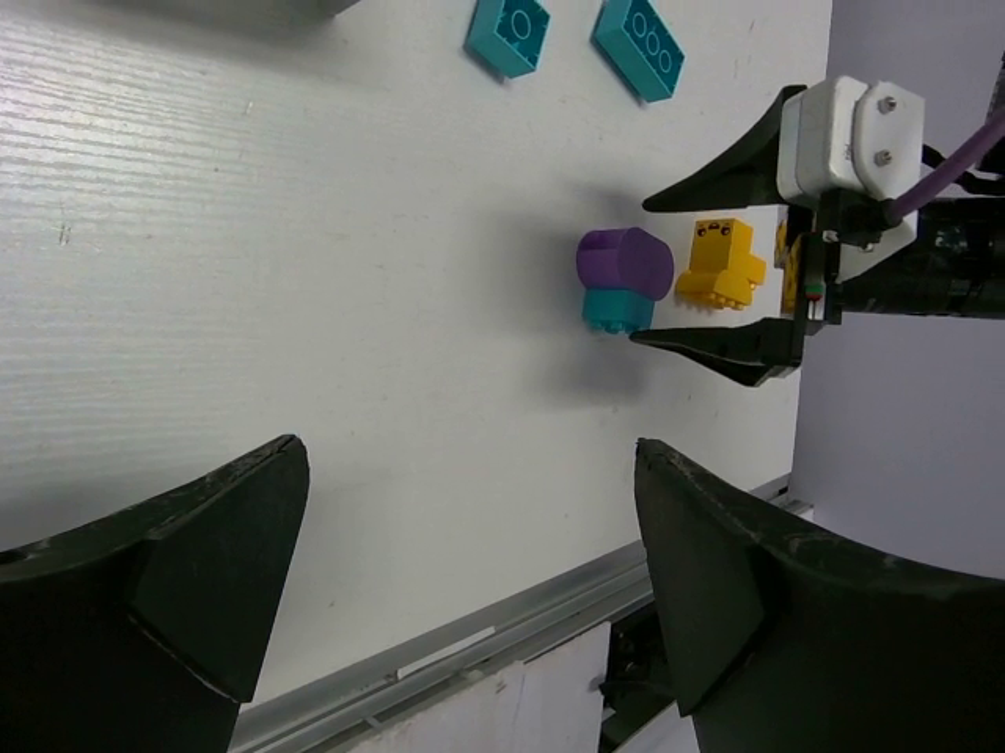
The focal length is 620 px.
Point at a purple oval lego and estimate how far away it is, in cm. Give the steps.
Pixel: (616, 259)
Opposite edges: (621, 287), (632, 227)
Size in the image = √((632 - 621)² + (287 - 227)²) = 61 px
True size ≈ 3.7 cm
Depth = focal length · true size / size in the image = 620 · 3.7 / 61 = 37.6 cm
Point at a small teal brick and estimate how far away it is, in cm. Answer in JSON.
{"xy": [633, 35], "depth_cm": 36.5}
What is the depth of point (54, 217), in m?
0.203
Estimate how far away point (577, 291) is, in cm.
38.8
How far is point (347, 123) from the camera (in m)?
0.270
